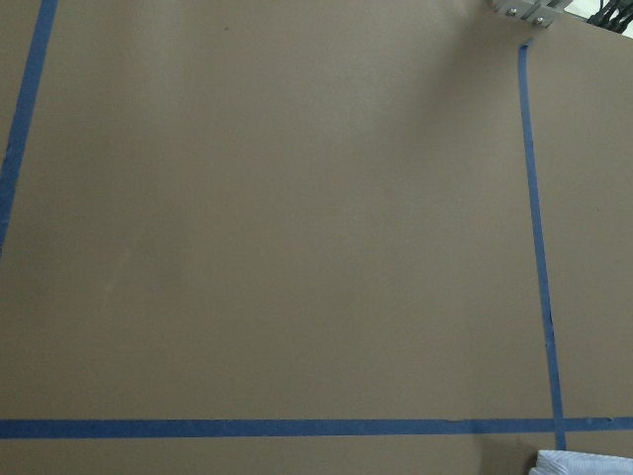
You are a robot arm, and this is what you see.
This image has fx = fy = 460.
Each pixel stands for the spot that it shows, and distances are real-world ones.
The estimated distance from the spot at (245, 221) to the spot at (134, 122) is 3.9 in.
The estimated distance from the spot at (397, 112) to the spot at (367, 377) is 8.3 in.
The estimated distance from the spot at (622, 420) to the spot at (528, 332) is 4.3 in.
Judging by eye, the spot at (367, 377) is 12.4 in from the camera.
